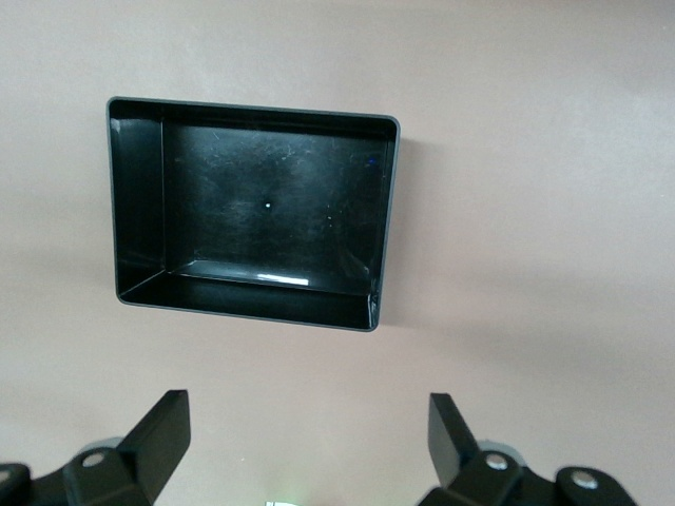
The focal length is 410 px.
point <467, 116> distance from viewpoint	500 mm
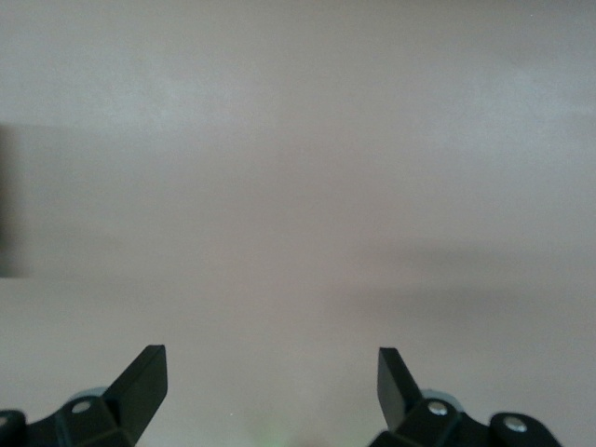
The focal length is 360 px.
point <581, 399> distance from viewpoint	631 mm
